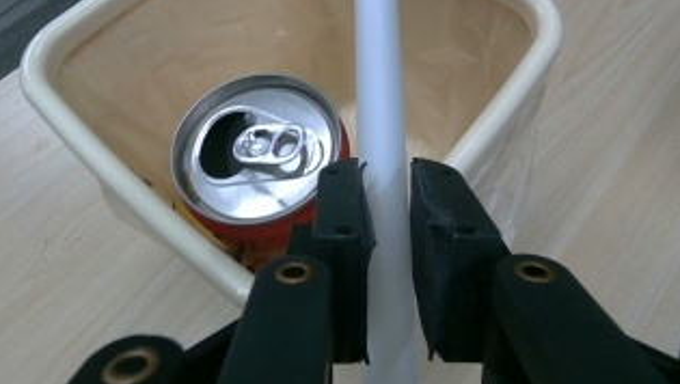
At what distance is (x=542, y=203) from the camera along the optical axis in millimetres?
292

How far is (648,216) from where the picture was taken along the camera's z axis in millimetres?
283

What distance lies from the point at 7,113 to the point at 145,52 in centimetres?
22.7

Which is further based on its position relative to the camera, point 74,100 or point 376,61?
point 74,100

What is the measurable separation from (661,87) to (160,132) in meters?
0.333

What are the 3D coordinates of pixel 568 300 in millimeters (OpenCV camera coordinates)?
(32, 15, 64)

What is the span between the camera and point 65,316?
0.287m

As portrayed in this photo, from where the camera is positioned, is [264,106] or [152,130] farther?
[152,130]

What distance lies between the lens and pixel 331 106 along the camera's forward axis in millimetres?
146

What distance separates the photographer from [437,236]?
8.2 cm

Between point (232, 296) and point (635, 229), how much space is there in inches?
10.11

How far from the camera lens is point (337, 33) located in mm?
278

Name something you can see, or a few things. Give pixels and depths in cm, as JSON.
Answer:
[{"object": "opened can", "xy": [251, 156], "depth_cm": 14.5}, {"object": "white straw", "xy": [378, 72], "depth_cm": 12.2}]

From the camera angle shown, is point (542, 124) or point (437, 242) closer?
point (437, 242)

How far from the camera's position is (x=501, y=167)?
0.183 m

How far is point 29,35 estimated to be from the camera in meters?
1.374

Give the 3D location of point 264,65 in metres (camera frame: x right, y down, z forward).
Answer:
(-0.045, -0.076, 0.279)

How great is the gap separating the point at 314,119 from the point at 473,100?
4.87 inches
